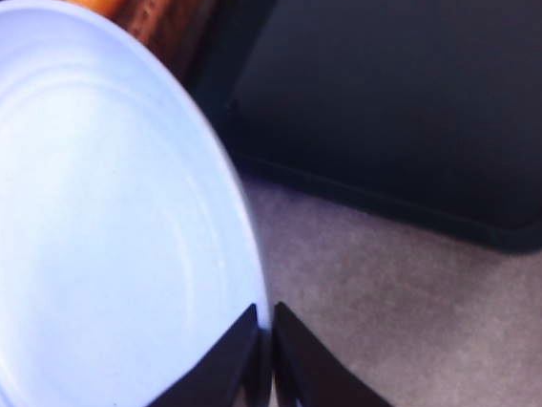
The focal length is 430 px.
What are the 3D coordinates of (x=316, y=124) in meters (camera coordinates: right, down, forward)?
(0.030, -0.053, 0.289)

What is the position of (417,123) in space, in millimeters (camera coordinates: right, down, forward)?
(88, -48, 261)

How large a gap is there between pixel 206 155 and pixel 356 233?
14.6 centimetres

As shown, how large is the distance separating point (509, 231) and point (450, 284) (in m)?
0.040

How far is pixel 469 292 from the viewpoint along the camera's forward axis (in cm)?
22.9

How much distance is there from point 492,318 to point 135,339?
175 mm

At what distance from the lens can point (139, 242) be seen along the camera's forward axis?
0.525 ft

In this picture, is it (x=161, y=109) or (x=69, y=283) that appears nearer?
(x=161, y=109)

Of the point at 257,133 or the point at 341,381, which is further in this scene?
the point at 257,133

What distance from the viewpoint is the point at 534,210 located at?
225 millimetres

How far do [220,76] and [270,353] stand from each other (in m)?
0.266

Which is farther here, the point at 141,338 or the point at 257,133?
the point at 257,133

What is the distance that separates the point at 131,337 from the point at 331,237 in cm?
14.0

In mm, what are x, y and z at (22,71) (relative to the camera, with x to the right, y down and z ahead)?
(-96, -51, 166)

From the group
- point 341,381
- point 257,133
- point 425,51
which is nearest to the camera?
point 341,381

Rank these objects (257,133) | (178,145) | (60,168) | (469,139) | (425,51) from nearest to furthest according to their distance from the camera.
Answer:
1. (178,145)
2. (60,168)
3. (469,139)
4. (425,51)
5. (257,133)

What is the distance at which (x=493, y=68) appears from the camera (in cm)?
25.1

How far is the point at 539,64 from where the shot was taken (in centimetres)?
24.2

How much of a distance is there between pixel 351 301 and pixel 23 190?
0.179 metres

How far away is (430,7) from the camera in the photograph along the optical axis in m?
0.277

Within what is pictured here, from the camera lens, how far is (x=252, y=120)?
31.0cm

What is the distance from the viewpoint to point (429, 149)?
0.834 feet

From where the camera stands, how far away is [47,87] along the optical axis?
16.7cm
